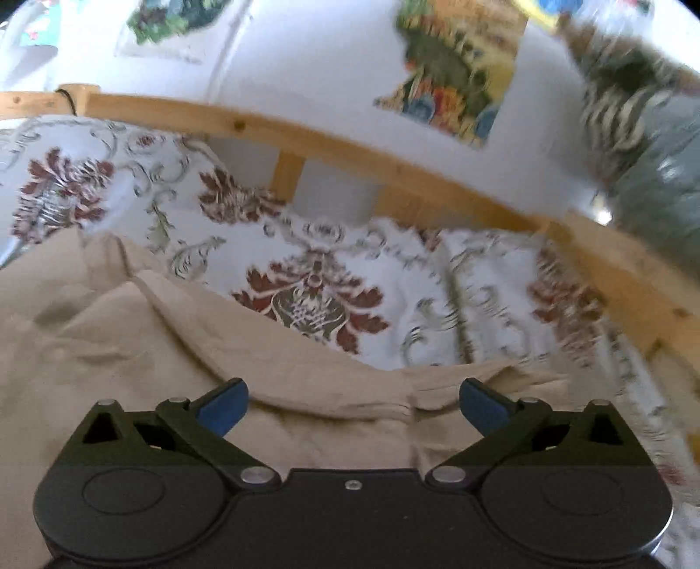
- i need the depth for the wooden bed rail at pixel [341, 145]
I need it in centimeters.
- approx. 51.5 cm
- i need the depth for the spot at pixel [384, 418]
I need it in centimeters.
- approx. 19.9 cm
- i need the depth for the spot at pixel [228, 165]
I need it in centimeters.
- approx. 52.1 cm
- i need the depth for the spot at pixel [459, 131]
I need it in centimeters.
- approx. 56.7 cm
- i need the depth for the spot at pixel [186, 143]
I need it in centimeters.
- approx. 46.4 cm
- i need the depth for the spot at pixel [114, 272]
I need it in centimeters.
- approx. 26.1 cm
